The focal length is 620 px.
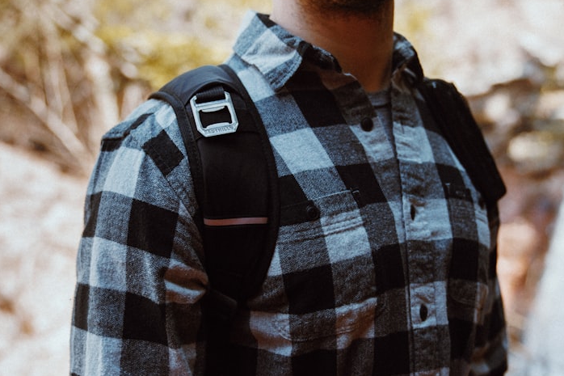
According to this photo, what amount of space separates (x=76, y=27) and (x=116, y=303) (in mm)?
4875

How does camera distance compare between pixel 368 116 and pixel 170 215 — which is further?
pixel 368 116

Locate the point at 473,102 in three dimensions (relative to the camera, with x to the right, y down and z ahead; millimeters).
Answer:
(3077, -1373, 9786)

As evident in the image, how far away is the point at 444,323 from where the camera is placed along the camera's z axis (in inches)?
47.0

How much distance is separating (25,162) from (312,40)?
28.7 ft

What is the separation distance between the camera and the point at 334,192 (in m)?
1.11

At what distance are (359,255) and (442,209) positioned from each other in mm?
252

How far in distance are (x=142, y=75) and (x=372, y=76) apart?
4182mm

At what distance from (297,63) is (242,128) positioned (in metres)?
0.21

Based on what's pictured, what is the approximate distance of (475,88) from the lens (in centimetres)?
973

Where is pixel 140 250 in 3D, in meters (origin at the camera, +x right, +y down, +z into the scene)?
(-0.22, 0.10, 0.97)

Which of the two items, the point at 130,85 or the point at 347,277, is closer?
the point at 347,277

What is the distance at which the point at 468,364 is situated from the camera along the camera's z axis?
1.29m

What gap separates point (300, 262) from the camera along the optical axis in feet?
3.45

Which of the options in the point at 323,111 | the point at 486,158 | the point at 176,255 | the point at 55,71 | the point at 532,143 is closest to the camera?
the point at 176,255

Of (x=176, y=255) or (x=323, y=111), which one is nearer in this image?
(x=176, y=255)

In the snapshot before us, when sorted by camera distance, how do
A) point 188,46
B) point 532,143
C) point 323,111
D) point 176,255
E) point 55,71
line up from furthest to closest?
point 532,143 → point 55,71 → point 188,46 → point 323,111 → point 176,255

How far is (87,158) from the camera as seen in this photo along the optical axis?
665 cm

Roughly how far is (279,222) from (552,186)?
29.9 ft

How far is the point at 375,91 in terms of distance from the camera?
4.34ft

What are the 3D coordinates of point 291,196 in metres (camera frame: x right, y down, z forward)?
(0.02, 0.01, 1.07)

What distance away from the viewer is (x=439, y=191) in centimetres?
127

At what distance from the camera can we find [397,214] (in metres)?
1.18
